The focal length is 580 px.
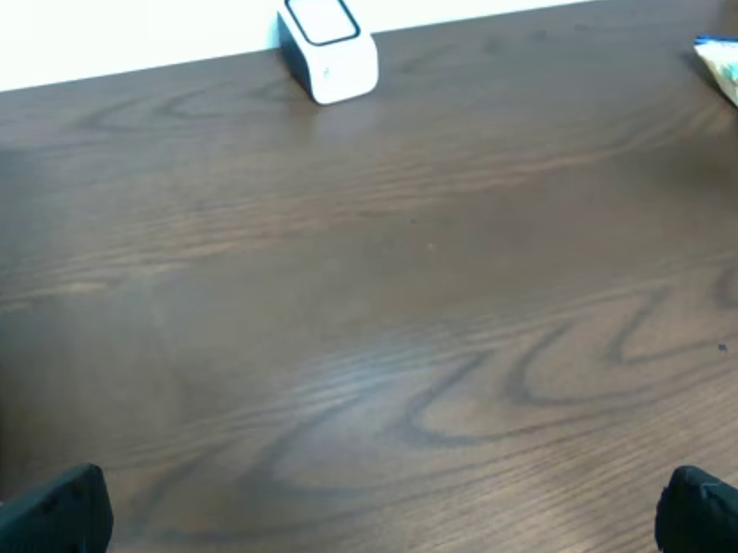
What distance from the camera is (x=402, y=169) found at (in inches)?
24.53

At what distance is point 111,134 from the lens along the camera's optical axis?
0.64 metres

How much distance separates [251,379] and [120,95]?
0.43 meters

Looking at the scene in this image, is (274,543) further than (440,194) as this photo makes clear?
No

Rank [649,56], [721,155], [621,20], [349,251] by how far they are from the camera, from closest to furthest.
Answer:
[349,251] < [721,155] < [649,56] < [621,20]

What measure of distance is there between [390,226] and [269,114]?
22.3cm

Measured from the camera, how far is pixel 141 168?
60.4 cm

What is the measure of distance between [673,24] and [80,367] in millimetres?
939

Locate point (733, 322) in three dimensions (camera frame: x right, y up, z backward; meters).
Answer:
(0.328, -0.042, -0.508)

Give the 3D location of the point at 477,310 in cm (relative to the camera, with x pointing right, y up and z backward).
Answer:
(9.5, -3.0, -50.4)

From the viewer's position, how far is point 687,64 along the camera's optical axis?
0.81 metres

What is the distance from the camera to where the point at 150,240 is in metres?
0.54

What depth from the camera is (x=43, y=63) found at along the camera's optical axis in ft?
2.24

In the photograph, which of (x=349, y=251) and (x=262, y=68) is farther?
(x=262, y=68)

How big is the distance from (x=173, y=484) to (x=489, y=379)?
24.8 cm

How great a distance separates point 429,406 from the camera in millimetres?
443

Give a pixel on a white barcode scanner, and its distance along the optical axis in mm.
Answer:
[328, 45], 657 mm

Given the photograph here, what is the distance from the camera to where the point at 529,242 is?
0.56 meters
